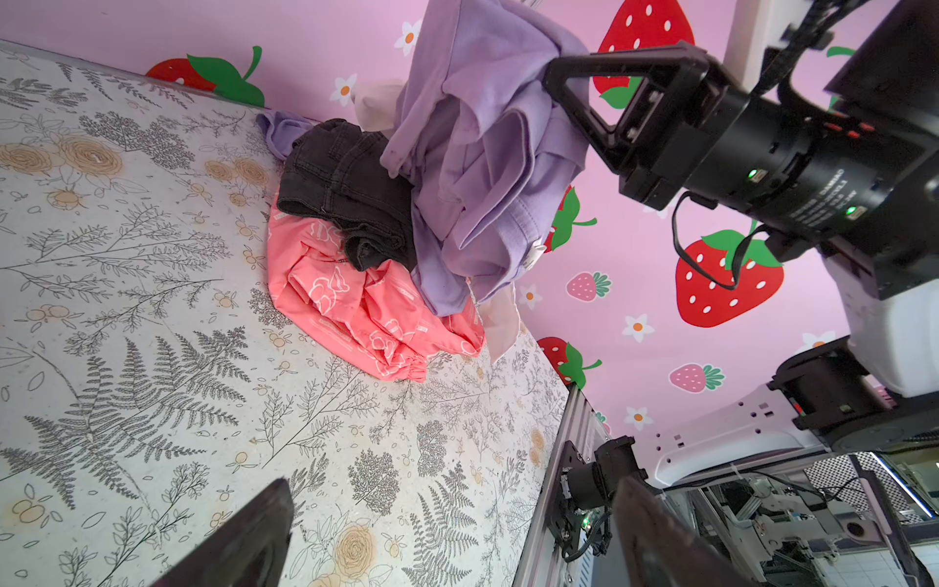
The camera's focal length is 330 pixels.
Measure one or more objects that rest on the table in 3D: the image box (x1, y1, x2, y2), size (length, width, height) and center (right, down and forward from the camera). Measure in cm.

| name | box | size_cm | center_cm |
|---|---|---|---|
| coral pink garment | [267, 205, 485, 382] | [28.4, 10.8, 7.5] | [-11.7, 1.9, 39.6] |

